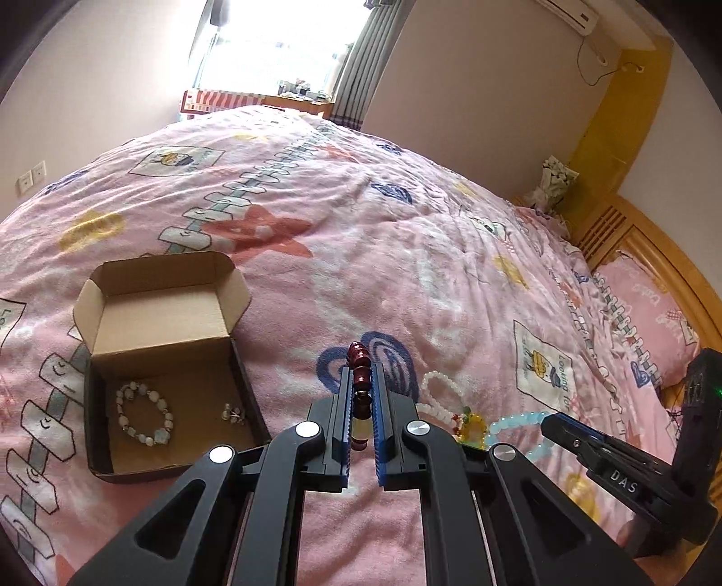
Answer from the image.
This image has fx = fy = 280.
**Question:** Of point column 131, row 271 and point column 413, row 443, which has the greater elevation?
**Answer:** Point column 413, row 443

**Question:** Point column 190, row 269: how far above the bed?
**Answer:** 1.9 centimeters

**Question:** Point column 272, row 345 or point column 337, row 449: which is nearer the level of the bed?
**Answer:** Point column 272, row 345

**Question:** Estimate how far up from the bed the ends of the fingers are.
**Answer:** 13.1 centimeters

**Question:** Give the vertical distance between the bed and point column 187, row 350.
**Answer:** 2.5 centimeters

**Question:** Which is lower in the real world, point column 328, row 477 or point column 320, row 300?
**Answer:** Point column 320, row 300

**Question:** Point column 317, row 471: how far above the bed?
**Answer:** 16.7 centimeters

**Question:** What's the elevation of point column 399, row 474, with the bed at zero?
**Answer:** 17.3 centimeters

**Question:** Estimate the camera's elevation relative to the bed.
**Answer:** 24.3 centimeters

